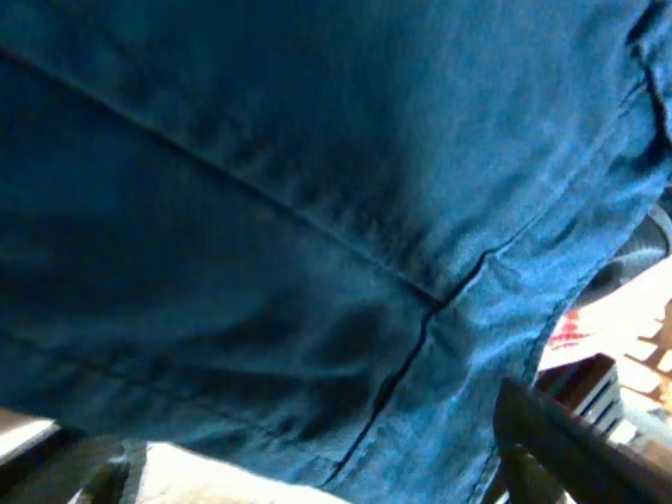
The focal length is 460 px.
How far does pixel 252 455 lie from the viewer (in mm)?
80

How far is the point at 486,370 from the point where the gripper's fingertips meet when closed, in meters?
0.04

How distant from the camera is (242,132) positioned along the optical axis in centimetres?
6.3

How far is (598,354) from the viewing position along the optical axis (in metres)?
0.21

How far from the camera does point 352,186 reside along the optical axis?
74 mm

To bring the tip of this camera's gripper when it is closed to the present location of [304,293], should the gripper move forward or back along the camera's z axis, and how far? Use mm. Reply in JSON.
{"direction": "back", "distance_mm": 19}

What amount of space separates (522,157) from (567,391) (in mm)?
147

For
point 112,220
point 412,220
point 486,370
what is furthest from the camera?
point 486,370

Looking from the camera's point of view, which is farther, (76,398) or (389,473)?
(389,473)

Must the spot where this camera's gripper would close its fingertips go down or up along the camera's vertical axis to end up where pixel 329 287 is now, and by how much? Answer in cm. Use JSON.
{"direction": "up", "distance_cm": 2.8}

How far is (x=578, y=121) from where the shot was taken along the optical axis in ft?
0.31

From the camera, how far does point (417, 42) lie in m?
0.07

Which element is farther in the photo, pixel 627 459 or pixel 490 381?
pixel 490 381

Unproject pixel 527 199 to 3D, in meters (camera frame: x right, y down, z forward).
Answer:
(0.039, -0.011, 0.094)

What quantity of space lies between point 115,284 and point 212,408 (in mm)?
26

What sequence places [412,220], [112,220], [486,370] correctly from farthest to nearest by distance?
1. [486,370]
2. [412,220]
3. [112,220]

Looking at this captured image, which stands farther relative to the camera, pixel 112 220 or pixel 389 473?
pixel 389 473

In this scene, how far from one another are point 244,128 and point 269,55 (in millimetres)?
10

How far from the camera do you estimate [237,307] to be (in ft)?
0.23

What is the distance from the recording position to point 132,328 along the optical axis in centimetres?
6.4

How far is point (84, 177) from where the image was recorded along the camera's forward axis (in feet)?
0.18

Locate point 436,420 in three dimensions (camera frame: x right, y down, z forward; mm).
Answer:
(22, 37, 101)

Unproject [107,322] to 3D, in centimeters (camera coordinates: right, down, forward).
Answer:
(-3.2, 1.0, 6.2)

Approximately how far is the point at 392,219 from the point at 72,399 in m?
0.06

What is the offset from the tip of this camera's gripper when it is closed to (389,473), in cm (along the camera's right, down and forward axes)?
(1.5, 1.3, 0.3)

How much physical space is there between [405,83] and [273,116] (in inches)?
0.88
